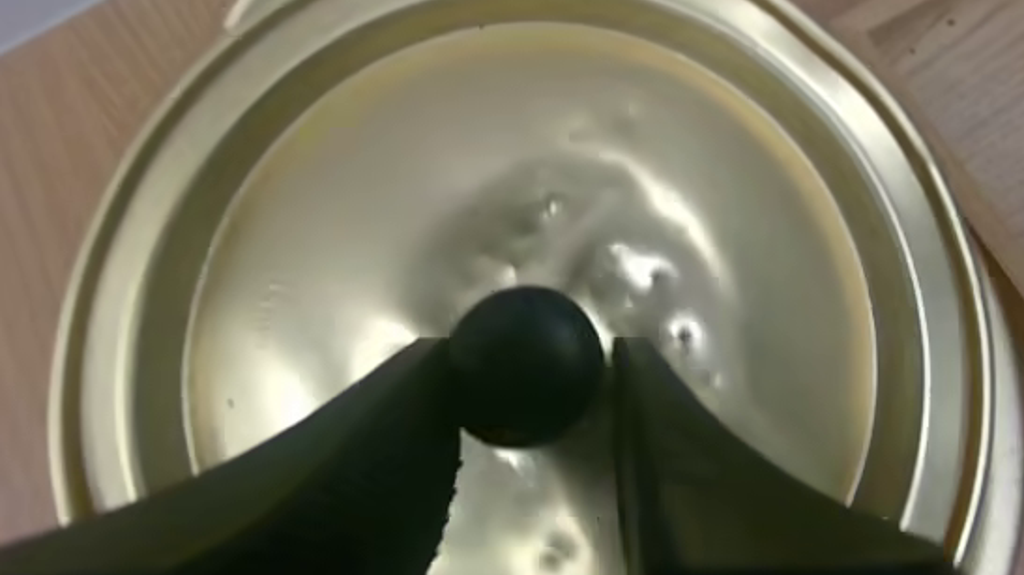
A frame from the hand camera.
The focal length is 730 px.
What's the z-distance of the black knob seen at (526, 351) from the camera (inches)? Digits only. 4.5
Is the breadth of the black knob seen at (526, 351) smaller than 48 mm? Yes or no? yes
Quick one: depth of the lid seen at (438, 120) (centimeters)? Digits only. 14.2
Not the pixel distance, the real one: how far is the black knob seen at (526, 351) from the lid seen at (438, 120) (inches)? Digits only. 2.0
